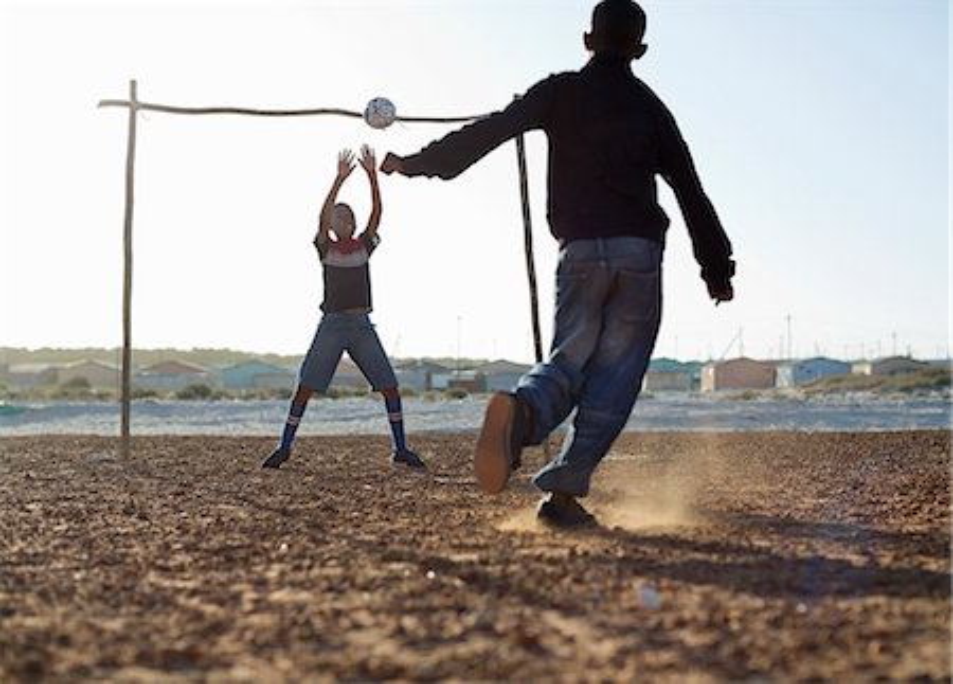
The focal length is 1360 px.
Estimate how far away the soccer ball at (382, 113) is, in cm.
928.9
